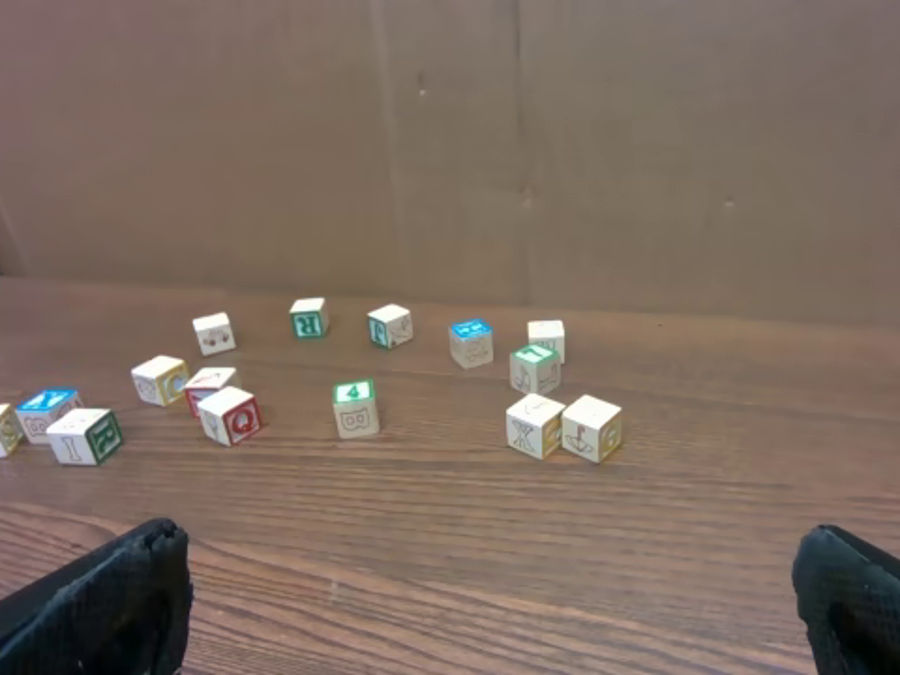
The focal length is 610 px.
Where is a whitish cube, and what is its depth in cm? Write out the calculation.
Location: (535, 413)
Edges: (531, 454), (536, 394)
Size in pixels = sqrt((536 - 531)**2 + (454 - 394)**2) = 60 px
Physical size ~ 4.1 cm
Distance from the camera = focal length * physical size / size in pixels = 610 * 4.1 / 60 = 41.7 cm
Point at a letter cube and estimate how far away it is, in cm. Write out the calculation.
Location: (85, 434)
Edges: (85, 409), (85, 464)
Size in pixels = 464 - 409 = 55 px
Physical size ~ 3.9 cm
Distance from the camera = focal length * physical size / size in pixels = 610 * 3.9 / 55 = 43.3 cm
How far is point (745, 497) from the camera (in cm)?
36.4
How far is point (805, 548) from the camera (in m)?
0.095
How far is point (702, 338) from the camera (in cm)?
55.7
